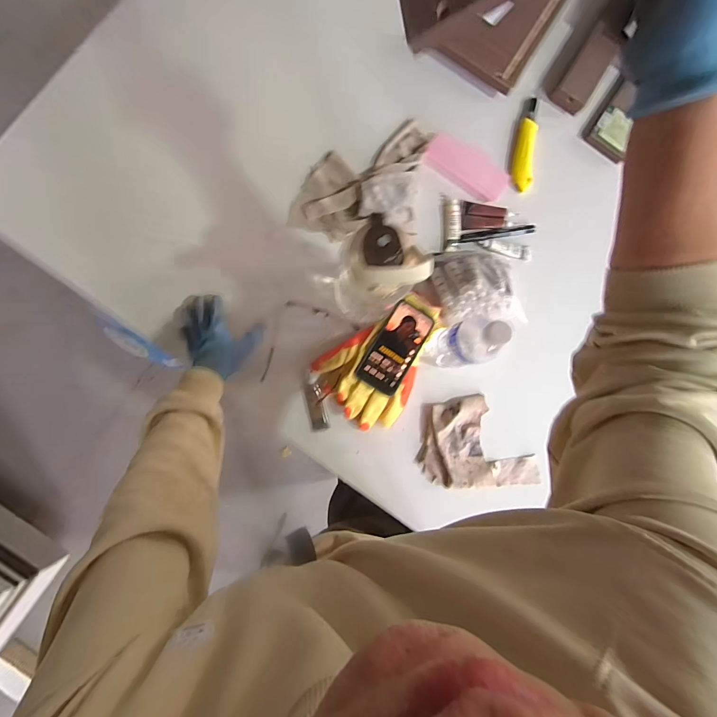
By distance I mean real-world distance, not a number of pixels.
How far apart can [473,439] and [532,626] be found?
1.574 ft

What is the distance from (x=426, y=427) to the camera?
65.4cm

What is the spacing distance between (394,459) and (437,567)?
0.411 meters

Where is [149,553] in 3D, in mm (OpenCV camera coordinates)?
(-198, 184, 345)

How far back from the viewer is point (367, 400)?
620 mm

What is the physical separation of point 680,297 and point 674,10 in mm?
181

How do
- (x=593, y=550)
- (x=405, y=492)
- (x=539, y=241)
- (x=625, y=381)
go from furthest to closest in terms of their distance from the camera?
(x=539, y=241) → (x=405, y=492) → (x=625, y=381) → (x=593, y=550)

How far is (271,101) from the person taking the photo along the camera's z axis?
1.997 feet

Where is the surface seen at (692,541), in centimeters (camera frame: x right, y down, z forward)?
(17.5, 9.6, 19.1)

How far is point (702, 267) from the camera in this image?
264 millimetres

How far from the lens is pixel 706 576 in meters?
0.177

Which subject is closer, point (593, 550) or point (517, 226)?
point (593, 550)

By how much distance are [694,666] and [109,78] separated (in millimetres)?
955

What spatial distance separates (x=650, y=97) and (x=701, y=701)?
347 millimetres

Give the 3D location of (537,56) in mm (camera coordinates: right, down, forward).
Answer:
(340, -573, 693)

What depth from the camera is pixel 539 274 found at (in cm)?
85.0

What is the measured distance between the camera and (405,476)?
0.662 meters

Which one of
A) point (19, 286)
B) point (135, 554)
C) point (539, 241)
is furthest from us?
point (19, 286)

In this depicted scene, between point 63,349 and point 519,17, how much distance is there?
5.509ft

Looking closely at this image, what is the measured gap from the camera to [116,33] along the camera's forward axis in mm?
620

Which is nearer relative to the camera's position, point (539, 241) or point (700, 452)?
point (700, 452)

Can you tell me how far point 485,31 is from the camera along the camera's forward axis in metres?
0.676

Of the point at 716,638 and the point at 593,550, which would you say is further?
the point at 593,550
